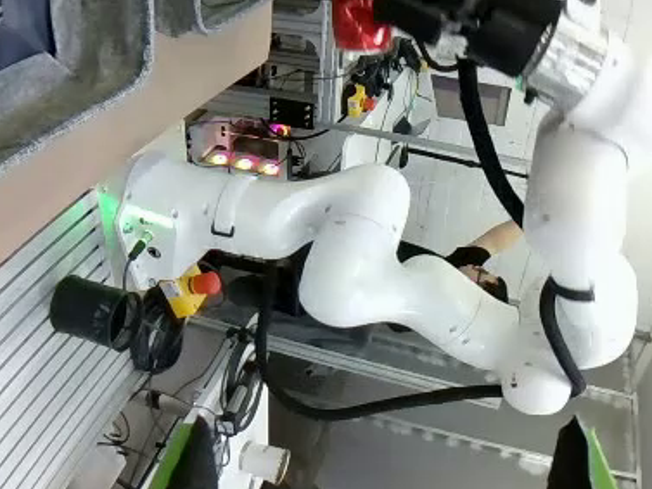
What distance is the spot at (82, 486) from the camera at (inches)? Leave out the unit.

37.4

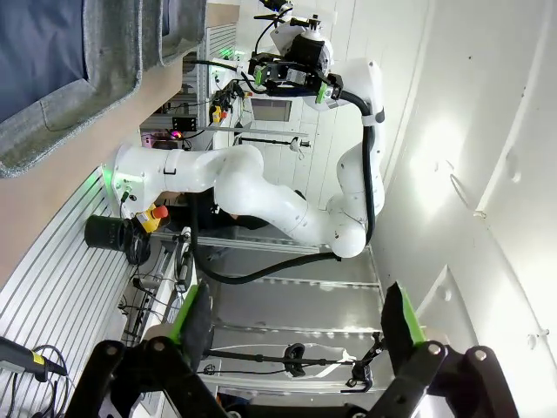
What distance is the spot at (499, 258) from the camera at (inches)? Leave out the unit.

64.6

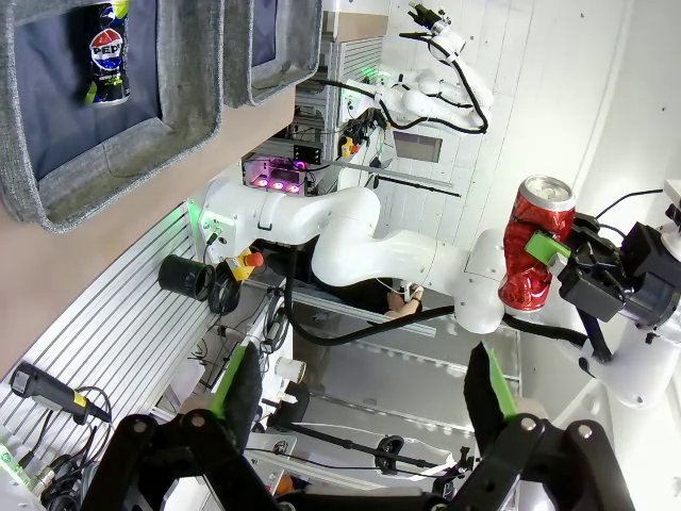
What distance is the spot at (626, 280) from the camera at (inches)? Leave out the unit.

11.4

